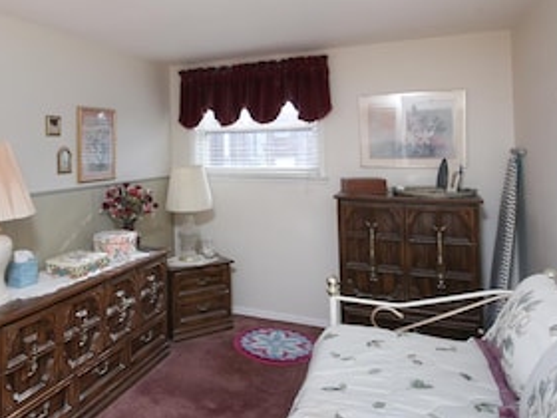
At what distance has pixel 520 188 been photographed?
12.1 feet

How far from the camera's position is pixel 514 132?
12.9ft

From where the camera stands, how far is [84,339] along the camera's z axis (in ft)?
8.25

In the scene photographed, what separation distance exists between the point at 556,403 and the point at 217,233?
10.5 ft

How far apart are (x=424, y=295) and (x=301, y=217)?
111cm

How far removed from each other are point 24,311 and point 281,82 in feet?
9.33

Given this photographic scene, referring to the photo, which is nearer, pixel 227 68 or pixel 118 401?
pixel 118 401

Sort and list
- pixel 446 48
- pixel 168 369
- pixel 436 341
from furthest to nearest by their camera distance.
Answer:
pixel 446 48 > pixel 168 369 > pixel 436 341

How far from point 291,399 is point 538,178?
79.3 inches

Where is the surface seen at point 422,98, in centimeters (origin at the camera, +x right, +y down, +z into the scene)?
(101, -87, 401)

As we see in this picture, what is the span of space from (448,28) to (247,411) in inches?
116

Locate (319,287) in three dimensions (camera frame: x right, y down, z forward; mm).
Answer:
(253, 656, 4280)

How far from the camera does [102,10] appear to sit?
251cm

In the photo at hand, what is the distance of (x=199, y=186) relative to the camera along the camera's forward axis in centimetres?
406

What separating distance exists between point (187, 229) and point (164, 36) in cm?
194

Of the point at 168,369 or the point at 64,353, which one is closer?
the point at 64,353

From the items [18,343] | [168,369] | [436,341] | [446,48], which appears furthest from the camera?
[446,48]

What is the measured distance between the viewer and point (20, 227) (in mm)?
2585

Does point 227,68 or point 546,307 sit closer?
point 546,307

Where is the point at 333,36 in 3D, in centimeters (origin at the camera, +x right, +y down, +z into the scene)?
(34, -129, 364)

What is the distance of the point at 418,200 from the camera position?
3.66 meters

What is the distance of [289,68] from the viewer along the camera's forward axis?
13.3 ft

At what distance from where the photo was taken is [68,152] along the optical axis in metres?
3.01
